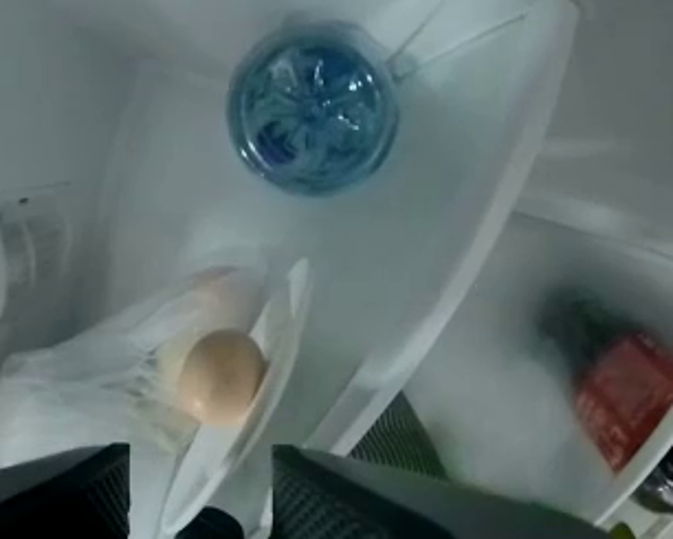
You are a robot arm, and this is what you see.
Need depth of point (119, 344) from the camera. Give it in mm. 237 mm
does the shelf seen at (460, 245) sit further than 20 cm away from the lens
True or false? false
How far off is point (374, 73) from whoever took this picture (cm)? 13.5 cm
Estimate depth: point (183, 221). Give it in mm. 315 mm
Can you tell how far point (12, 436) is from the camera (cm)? 13.7 cm
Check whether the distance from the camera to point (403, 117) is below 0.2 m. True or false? true
